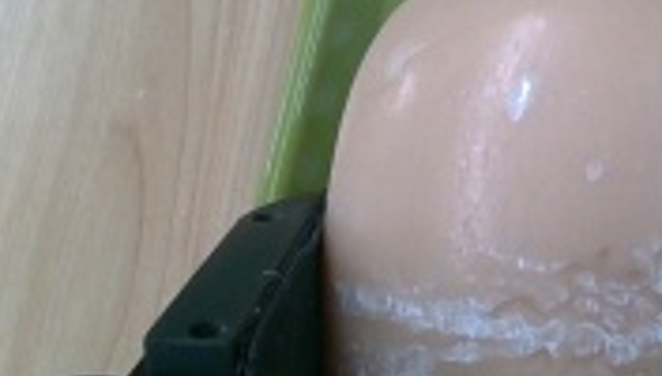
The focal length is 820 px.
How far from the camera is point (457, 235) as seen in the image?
0.255ft

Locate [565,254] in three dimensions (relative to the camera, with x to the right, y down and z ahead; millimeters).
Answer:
(22, 6, 74)

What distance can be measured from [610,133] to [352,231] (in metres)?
0.03

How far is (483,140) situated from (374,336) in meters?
0.02

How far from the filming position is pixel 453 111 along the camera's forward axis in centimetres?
8.0

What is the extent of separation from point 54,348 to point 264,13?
0.333ft

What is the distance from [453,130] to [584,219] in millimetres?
16

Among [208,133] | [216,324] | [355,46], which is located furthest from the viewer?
[208,133]

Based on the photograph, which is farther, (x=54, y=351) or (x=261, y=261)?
(x=54, y=351)

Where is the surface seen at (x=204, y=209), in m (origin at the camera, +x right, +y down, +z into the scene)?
(-0.031, 0.006, 0.216)

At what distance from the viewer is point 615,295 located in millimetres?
73

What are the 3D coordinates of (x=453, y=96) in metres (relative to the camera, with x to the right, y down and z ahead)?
(0.012, -0.009, 0.080)

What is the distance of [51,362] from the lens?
0.734ft

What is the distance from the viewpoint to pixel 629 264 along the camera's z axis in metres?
0.07

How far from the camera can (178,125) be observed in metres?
0.22

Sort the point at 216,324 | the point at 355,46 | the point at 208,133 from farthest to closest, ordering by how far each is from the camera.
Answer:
the point at 208,133 > the point at 355,46 > the point at 216,324

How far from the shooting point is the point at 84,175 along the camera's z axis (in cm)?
23.0

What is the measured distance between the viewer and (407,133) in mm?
83

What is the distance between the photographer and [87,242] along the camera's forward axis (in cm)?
22.6

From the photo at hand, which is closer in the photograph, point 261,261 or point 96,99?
point 261,261

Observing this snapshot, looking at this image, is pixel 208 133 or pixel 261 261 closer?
pixel 261 261

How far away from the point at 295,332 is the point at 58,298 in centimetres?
15.8

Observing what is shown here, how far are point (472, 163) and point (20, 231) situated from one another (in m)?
0.18
